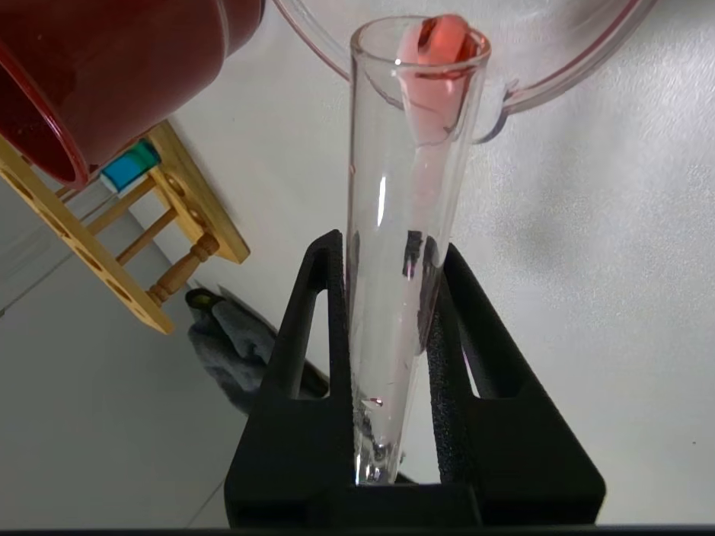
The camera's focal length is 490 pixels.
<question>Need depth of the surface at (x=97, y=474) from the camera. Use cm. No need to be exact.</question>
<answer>58 cm.</answer>
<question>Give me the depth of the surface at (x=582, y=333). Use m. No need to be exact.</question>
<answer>0.21 m.</answer>
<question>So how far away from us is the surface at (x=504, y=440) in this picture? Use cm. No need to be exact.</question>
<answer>7 cm.</answer>
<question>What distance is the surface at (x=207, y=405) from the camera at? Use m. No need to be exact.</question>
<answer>0.69 m.</answer>
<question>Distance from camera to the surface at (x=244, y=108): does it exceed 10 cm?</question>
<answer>Yes.</answer>
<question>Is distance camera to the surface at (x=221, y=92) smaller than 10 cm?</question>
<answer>No.</answer>
